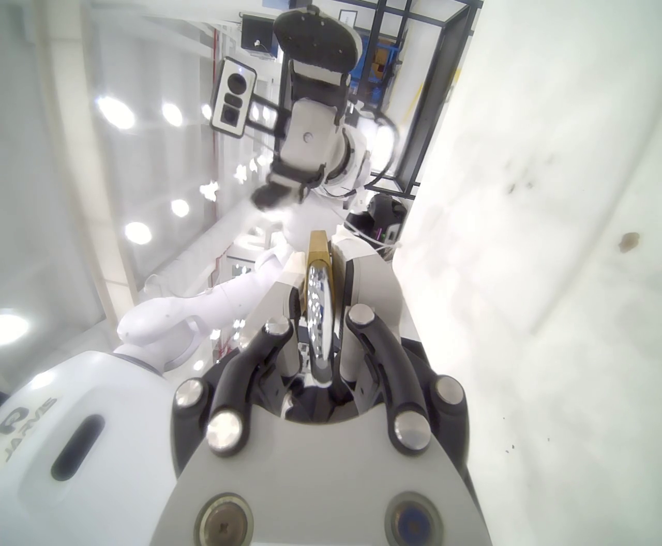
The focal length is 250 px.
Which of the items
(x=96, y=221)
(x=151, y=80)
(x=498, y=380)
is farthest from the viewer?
(x=151, y=80)

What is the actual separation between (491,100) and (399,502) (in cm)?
43.5

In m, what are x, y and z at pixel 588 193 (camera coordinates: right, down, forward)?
(0.201, -0.052, 0.172)

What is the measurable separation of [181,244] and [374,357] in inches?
210.71

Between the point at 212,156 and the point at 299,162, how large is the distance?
5.572 m

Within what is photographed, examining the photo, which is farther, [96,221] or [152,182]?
[152,182]

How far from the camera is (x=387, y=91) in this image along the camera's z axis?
13.582 ft

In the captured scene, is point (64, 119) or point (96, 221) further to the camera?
point (96, 221)

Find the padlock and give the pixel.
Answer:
(317, 269)

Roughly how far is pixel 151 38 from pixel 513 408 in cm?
489.2

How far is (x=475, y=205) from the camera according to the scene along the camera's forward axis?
1.048 feet

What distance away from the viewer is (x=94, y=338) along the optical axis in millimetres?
3440

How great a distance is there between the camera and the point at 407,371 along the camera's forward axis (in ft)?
0.228

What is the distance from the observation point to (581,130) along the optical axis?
0.182 m

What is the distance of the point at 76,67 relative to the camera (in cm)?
230.4

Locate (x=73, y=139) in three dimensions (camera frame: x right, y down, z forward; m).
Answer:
(-2.732, -1.349, 2.546)

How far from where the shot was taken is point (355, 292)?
3.89 inches

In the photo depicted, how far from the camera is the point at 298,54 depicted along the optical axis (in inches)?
6.59
